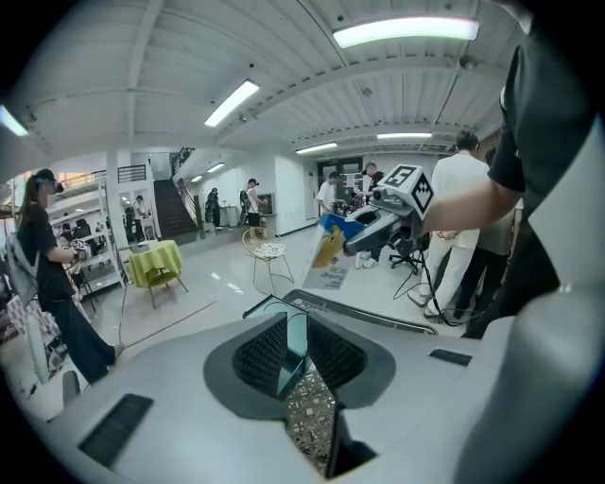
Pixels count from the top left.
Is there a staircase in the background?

Yes, there is

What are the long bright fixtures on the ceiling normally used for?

Lighting the room

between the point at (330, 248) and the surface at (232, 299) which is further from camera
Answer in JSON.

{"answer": "surface at (232, 299)"}

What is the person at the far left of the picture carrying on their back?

It is a backpack.

